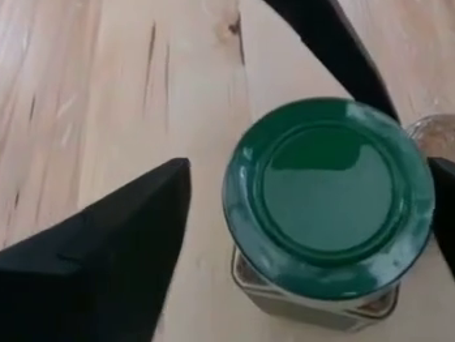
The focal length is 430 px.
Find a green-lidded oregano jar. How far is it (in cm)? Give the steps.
Position in the image: (327, 201)
Edges: (223, 185), (431, 235)
Size in the image = sqrt((431 - 223)**2 + (235 - 185)**2) = 214 px
True size ~ 4.4 cm
Distance = focal length * true size / size in the image = 430 * 4.4 / 214 = 8.8 cm
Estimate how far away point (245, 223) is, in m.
0.088
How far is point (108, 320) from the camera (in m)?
0.066
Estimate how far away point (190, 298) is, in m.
0.179
